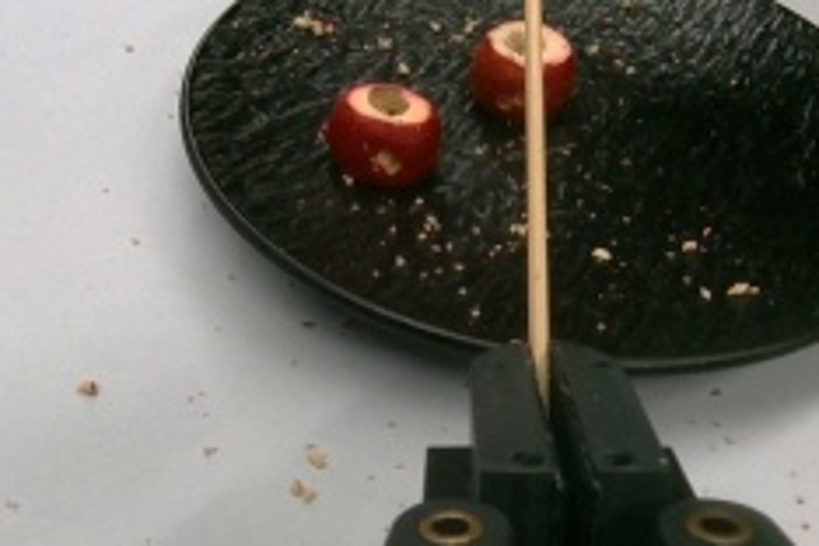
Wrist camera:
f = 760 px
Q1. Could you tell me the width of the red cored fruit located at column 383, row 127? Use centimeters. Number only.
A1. 3.0

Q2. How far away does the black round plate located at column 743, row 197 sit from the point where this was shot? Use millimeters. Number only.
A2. 212

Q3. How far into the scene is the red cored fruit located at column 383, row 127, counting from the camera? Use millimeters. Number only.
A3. 188

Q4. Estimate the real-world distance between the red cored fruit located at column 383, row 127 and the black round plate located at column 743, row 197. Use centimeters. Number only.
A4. 10.2

